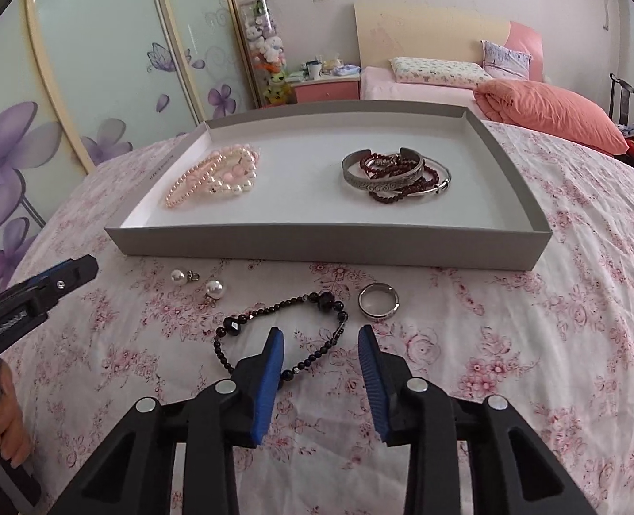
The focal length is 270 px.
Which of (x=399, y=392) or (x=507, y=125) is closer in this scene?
(x=399, y=392)

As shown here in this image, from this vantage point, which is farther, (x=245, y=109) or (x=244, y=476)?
(x=245, y=109)

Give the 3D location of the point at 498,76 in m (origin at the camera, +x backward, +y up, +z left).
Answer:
(-1.237, 1.250, -1.222)

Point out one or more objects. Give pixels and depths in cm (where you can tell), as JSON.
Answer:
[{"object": "black bead bracelet", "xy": [285, 332]}, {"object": "pink bed", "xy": [415, 87], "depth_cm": 127.0}, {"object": "wrinkled floral cotton cloth", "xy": [566, 332]}, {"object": "polished engraved metal bangle", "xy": [382, 183]}, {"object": "matt grey cardboard tray", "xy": [322, 244], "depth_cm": 15.1}]

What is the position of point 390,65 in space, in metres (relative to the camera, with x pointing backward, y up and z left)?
(-1.592, 1.413, -0.526)

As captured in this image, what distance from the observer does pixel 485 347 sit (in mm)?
116

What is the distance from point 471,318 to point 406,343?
0.132ft

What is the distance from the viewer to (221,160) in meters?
0.265

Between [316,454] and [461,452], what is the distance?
66 mm

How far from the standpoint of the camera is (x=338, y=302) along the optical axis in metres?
0.144

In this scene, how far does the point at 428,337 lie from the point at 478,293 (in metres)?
0.042

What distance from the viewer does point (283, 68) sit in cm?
169.6

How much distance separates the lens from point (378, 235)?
0.137 metres

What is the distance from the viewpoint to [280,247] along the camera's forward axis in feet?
0.525

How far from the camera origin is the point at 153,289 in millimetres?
177

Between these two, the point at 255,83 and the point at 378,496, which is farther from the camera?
the point at 255,83

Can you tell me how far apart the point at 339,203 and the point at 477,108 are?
4.451 ft

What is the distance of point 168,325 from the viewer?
154mm
